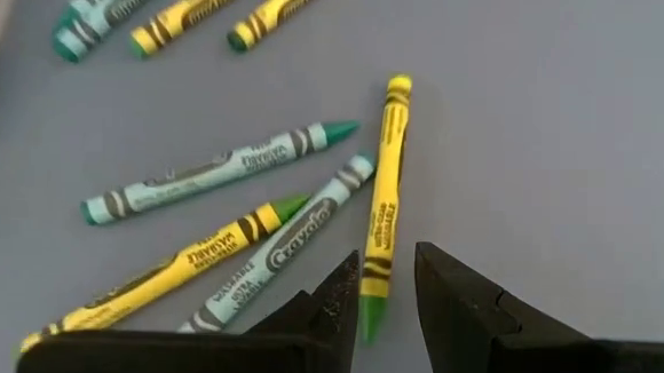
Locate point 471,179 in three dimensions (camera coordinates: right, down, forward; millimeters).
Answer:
(48, -3, 128)

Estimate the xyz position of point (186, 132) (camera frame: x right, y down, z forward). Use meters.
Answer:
(-0.051, -0.019, 0.132)

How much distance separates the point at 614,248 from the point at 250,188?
12.4 cm

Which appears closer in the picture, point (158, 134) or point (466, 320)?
point (466, 320)

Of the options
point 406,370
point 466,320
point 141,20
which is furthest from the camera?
point 141,20

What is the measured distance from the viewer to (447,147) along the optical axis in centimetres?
13.2

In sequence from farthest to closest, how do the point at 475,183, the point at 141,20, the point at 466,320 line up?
the point at 141,20 → the point at 475,183 → the point at 466,320

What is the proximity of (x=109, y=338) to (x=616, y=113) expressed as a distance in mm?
171

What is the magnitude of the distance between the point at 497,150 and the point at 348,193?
0.187 feet

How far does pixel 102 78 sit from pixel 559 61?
6.92 inches

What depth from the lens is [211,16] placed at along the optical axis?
0.15m

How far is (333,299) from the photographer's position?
6.8cm

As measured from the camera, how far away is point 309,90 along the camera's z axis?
5.45 inches

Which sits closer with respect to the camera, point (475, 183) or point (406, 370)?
point (406, 370)

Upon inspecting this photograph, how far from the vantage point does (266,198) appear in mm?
124

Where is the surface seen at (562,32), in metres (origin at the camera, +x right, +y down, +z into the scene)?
(0.096, -0.064, 0.151)

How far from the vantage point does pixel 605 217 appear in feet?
0.41

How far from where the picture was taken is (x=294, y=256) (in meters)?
0.12

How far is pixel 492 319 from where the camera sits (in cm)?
6.1

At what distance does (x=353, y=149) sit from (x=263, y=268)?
0.05m

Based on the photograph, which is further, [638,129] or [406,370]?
[638,129]

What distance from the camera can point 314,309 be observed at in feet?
0.21

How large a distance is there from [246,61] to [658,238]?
159 mm
